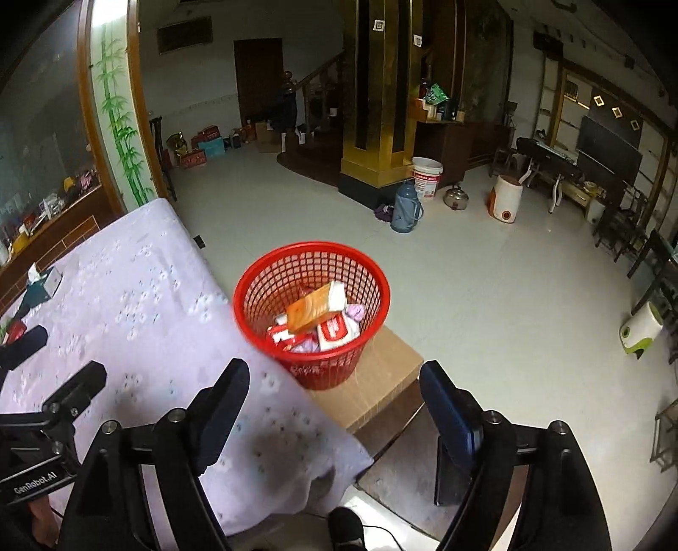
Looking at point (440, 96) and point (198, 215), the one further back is point (198, 215).
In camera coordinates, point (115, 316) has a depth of 348 millimeters.
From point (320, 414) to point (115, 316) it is 404 millimeters.
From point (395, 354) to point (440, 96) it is 2103 millimeters.
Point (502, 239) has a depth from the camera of 1815 millimeters.
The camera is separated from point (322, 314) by 356 millimeters.
